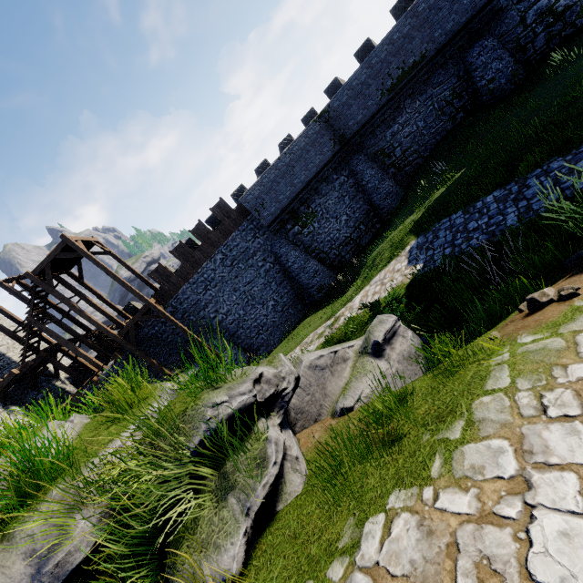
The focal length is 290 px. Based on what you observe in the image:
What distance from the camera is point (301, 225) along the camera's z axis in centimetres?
2127

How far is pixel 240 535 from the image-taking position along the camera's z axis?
2480 millimetres

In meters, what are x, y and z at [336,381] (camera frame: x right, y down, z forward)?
(0.73, 1.45, 4.70)

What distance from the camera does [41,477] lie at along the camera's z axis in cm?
342

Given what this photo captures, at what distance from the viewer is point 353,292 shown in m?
13.7

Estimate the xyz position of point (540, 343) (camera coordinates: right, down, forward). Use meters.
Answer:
(2.32, 0.49, 2.71)

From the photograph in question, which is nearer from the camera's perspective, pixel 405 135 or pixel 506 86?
pixel 506 86

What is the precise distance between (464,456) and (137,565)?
11.1 feet

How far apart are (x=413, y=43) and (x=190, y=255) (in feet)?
59.3

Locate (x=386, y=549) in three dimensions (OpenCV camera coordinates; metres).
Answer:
(0.58, 1.57, 1.77)

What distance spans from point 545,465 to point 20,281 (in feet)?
88.9

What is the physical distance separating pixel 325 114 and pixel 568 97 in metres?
13.2

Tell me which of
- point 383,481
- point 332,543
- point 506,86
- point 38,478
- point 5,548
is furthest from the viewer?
point 506,86

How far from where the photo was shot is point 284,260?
68.0 feet

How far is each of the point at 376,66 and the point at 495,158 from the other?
10569 mm

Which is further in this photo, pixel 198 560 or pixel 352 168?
pixel 352 168

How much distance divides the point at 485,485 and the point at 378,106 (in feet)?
70.9

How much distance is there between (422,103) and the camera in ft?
59.5

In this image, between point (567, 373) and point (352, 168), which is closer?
point (567, 373)

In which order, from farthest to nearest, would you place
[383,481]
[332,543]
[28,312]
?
1. [28,312]
2. [383,481]
3. [332,543]

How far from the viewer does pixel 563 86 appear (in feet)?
37.4

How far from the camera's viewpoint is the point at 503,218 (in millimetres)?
8461

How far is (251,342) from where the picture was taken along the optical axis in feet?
71.4
